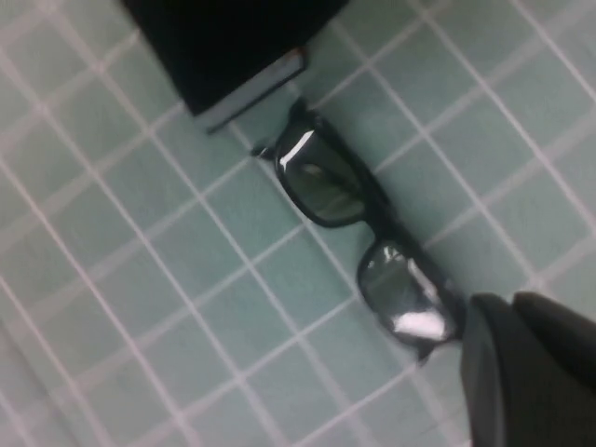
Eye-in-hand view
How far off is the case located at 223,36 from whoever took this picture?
about 0.295m

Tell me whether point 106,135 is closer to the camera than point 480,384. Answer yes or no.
no

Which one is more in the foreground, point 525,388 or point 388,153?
point 525,388

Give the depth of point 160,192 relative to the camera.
about 0.332m

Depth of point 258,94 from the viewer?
about 0.315m

